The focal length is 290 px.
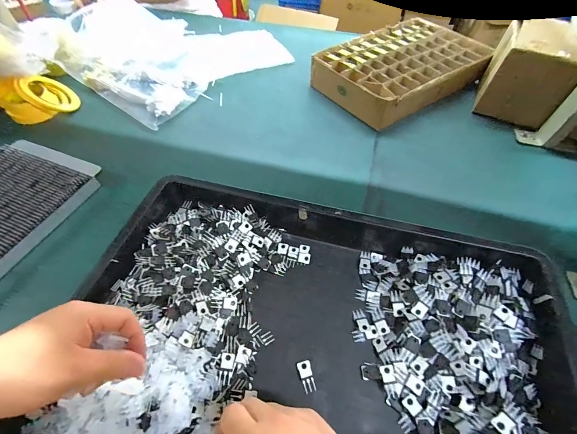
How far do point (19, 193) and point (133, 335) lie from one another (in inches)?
16.28

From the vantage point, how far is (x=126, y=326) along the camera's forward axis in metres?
0.267

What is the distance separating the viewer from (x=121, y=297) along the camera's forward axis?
0.361 metres

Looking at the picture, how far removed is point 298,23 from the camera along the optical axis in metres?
1.323

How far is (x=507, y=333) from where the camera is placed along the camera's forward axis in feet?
1.104

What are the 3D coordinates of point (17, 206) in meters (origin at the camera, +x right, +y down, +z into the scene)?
(-0.450, -0.018, 0.477)

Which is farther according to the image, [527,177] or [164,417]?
[527,177]

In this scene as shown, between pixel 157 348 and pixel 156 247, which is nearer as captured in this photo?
pixel 157 348

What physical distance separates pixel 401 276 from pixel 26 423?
1.488 ft

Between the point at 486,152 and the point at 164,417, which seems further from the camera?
the point at 486,152

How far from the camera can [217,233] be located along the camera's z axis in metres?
0.422

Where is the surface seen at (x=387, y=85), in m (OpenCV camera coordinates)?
(0.223, -0.295, 0.646)

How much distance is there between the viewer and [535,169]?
608mm

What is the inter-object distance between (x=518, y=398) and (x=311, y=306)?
24.6 centimetres

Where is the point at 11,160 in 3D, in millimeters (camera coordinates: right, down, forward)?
(-517, -105, 536)

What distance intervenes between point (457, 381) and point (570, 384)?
0.102 m

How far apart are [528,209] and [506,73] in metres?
0.307

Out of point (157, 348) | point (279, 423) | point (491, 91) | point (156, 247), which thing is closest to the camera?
point (279, 423)

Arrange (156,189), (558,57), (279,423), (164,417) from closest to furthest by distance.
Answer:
1. (279,423)
2. (164,417)
3. (156,189)
4. (558,57)

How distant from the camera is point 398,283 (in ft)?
1.287

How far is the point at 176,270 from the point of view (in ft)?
1.277

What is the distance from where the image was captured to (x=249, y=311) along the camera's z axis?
0.392 meters

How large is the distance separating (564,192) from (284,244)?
0.569 m
